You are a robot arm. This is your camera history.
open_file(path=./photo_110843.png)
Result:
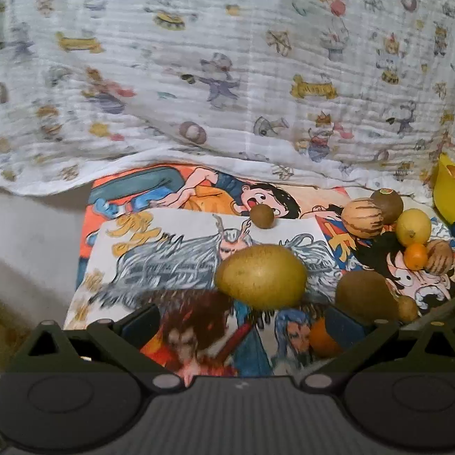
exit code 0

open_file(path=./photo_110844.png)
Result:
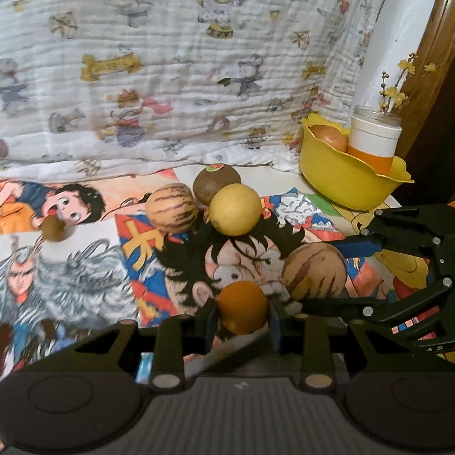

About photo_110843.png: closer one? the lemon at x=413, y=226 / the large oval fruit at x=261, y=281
large oval fruit
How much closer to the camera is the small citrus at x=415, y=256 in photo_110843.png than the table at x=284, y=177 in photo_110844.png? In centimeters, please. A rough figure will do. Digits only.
16
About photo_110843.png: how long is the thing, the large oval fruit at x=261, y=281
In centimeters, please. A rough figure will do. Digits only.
7
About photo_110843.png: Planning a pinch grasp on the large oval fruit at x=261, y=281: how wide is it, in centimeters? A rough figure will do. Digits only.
5
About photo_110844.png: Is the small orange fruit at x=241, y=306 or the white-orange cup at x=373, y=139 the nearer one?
small orange fruit
